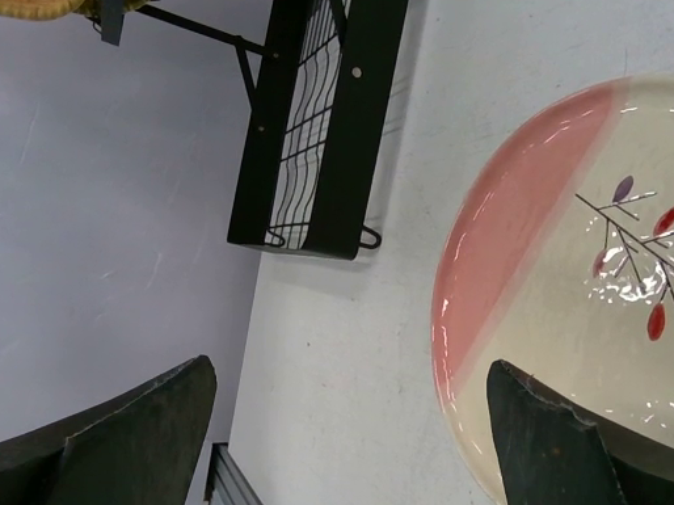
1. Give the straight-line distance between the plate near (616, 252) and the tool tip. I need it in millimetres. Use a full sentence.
Distance from the claw tips to the plate near (616, 252) is estimated at 142 millimetres.
